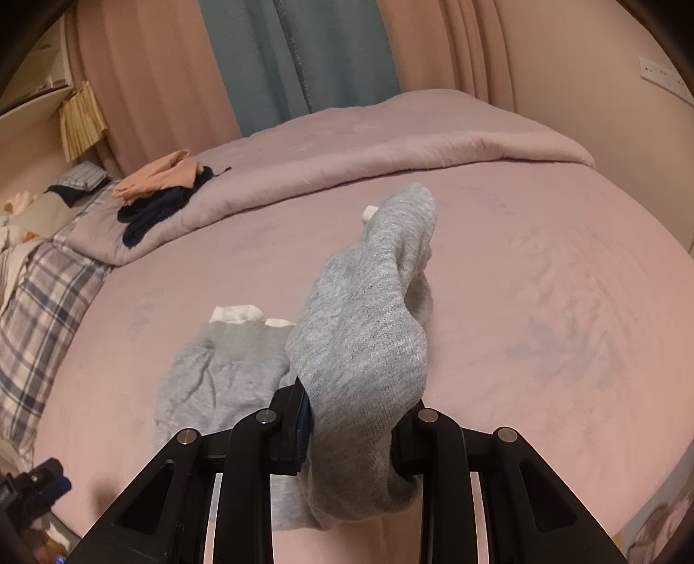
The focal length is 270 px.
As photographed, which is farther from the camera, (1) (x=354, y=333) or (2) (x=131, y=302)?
(2) (x=131, y=302)

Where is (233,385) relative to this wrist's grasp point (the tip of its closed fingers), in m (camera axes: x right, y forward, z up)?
(-0.110, 0.102, -0.047)

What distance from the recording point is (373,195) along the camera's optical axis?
0.514 metres

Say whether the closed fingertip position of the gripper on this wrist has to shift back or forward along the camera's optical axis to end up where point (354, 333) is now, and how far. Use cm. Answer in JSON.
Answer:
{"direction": "back", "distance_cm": 4.0}

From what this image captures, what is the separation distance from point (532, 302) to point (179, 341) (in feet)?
1.610

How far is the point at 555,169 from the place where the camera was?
471 mm

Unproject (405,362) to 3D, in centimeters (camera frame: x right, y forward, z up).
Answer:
(1.8, 7.8, -2.0)

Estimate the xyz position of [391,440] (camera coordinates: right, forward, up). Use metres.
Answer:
(0.015, 0.077, -0.046)

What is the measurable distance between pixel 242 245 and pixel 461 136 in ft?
1.827

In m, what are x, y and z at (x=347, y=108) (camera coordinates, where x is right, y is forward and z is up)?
(0.003, 1.009, 0.874)

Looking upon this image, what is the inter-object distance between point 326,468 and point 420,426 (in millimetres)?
36

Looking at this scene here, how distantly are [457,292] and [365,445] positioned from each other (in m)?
0.262

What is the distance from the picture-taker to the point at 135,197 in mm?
547

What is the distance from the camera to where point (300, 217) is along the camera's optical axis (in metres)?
0.516

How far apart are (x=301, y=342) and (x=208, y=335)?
23.1cm

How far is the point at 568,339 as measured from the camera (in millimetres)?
215

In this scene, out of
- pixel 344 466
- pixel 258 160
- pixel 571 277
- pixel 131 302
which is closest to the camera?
pixel 344 466

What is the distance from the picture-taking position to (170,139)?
1.018 meters

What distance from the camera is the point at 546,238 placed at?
0.324m

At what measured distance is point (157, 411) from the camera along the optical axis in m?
0.213

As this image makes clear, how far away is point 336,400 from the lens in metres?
0.081

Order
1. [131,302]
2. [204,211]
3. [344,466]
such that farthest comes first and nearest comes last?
[204,211] > [131,302] > [344,466]

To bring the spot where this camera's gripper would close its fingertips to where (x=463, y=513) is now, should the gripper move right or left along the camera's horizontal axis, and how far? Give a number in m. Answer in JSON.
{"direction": "right", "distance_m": 0.025}

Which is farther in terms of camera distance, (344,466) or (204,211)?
(204,211)

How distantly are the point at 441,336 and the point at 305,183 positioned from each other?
458 mm

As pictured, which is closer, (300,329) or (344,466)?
(344,466)

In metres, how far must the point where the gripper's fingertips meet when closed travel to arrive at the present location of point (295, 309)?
0.220
